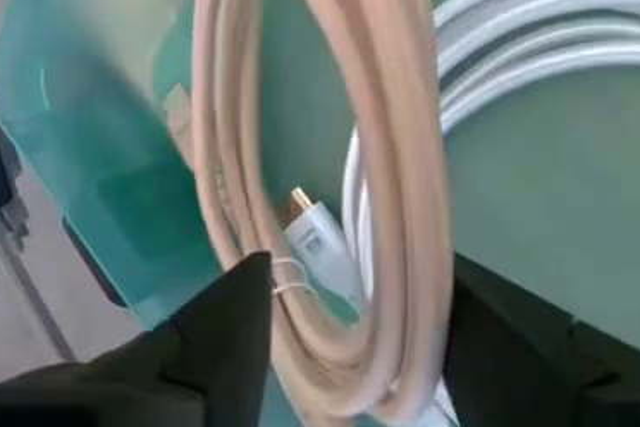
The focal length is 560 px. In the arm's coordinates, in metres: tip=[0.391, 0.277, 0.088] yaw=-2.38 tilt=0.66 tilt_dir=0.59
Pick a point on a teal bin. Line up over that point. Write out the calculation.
Teal bin: at (625, 191)
Where the gripper would land: (484, 185)
Offset right in the image ≈ 0.037 m
Offset up in the image ≈ 0.004 m
Image right, in the arm's axes = (cos(yaw), sin(yaw)) = (cos(-2.38), sin(-2.38)) = (-0.724, -0.690)
Image up, in the arm's axes = (-sin(yaw), cos(yaw)) = (0.690, -0.724)
Move = offset right × image right + offset up × image up = 0.037 × (-0.724, -0.690) + 0.004 × (0.690, -0.724) = (-0.024, -0.028) m
Target = tip + move = (0.391, 0.277) + (-0.024, -0.028) = (0.367, 0.249) m
Length of the move = √((-0.024)² + (-0.028)²) = 0.037 m
Lined up before the move (within 0.02 m)? 0.037 ≥ 0.02, so no
